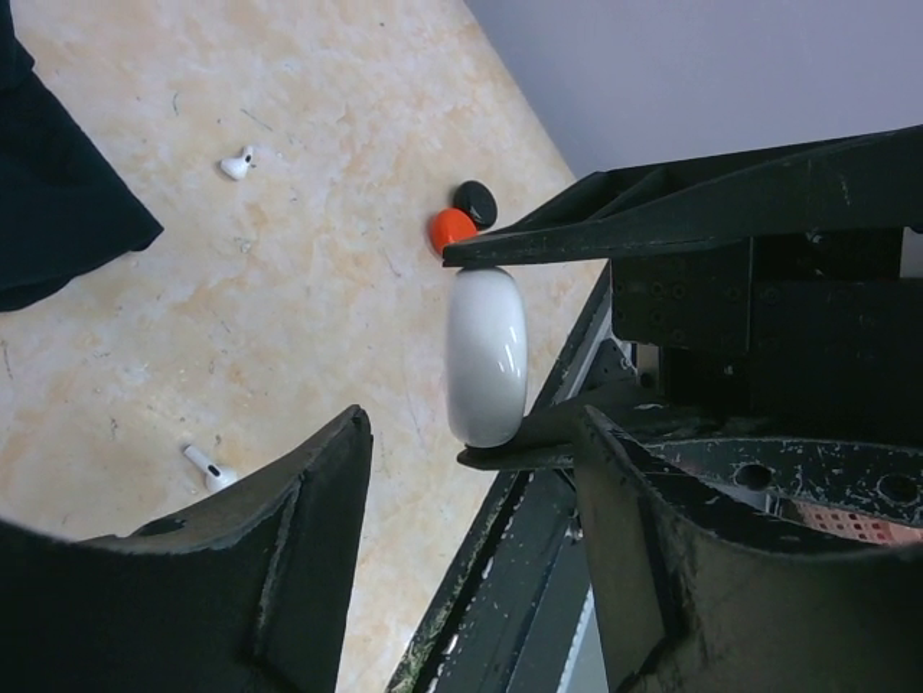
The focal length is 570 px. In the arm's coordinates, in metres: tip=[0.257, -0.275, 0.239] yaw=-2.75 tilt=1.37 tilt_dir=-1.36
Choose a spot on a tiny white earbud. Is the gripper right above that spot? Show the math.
Tiny white earbud: pixel (235, 166)
Going straight down, the gripper lands at: (472, 419)
Error right in the image ≈ -0.027 m
Error up in the image ≈ 0.217 m
Image right, in the arm's axes = (cos(yaw), sin(yaw)) = (cos(-2.75), sin(-2.75)) = (-0.924, -0.382)
Image up, in the arm's axes = (-sin(yaw), cos(yaw)) = (0.382, -0.924)
Move = error right × image right + error up × image up = -0.027 × (-0.924, -0.382) + 0.217 × (0.382, -0.924) = (0.108, -0.190) m
Goal = tip + move = (0.257, -0.275) + (0.108, -0.190) = (0.365, -0.465) m
Length of the move = √(0.108² + (-0.190)²) = 0.219 m
Lined up (within 0.02 m)? 0.219 ≥ 0.02, so no
